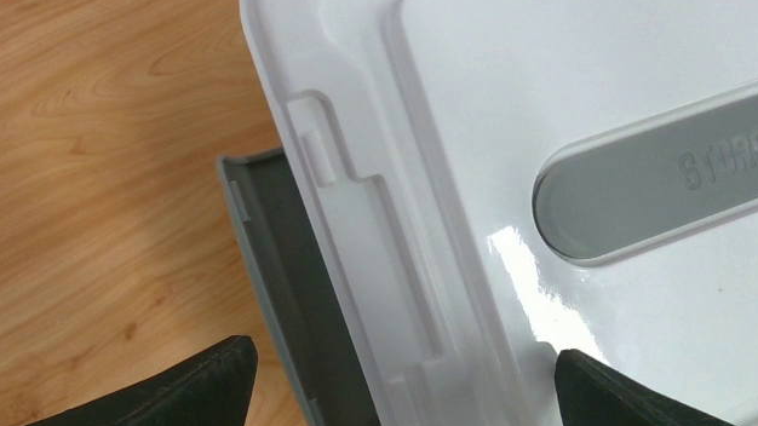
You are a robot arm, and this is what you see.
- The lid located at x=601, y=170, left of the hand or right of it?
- Right, as far as I can tell.
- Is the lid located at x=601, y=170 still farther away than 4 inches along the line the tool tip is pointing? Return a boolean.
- False
